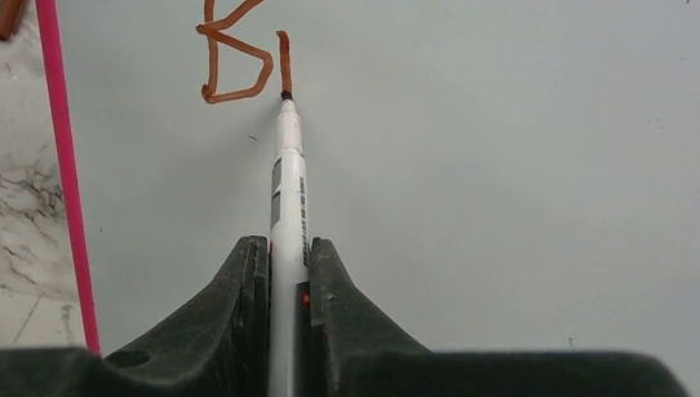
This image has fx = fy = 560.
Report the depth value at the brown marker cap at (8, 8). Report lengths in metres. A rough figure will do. 0.34 metres.
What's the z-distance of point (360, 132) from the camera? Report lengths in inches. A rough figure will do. 8 inches.
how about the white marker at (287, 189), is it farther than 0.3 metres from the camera No.
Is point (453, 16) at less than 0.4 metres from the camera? Yes.
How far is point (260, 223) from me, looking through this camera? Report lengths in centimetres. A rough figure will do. 23 centimetres.
